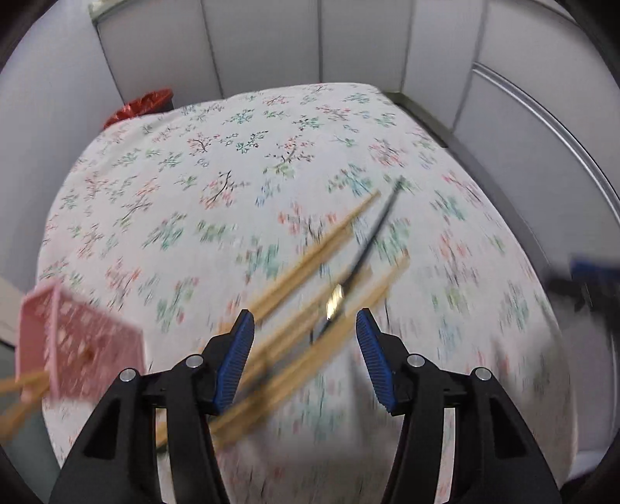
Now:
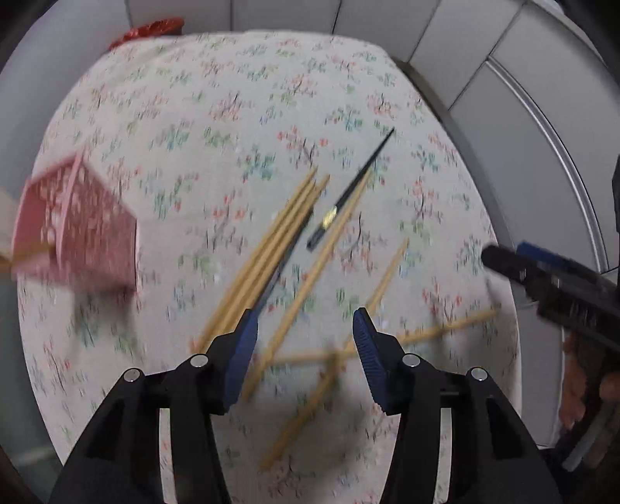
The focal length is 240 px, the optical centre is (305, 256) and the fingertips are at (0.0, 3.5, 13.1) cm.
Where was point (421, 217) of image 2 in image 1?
[455, 282]
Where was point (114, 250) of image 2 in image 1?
[120, 364]
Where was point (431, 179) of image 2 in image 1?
[458, 231]
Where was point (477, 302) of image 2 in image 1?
[525, 358]
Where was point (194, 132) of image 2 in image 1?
[188, 225]
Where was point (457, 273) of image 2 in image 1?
[502, 336]
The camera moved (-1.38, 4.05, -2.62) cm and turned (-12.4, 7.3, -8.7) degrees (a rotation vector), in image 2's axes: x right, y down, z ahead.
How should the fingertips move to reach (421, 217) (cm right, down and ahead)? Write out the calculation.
In image 1: (455, 282)
Lens distortion: too large to triangulate
Depth ≈ 22.2 cm
Right of the camera ≈ 11.9 cm
Down from the camera ≈ -4.0 cm
Offset = (right, down, depth) − fingertips = (11.9, -4.0, 22.2) − (0.0, 3.5, 13.1) = (11.9, -7.5, 9.1) cm
Between the fingers? no
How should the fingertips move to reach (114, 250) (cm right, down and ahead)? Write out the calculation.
In image 1: (120, 364)
Lens distortion: too large to triangulate
Depth ≈ 14.0 cm
Right of the camera ≈ -14.6 cm
Down from the camera ≈ -0.5 cm
Offset = (right, down, depth) − fingertips = (-14.6, -0.5, 14.0) − (0.0, 3.5, 13.1) = (-14.6, -4.0, 0.9) cm
Between the fingers? no
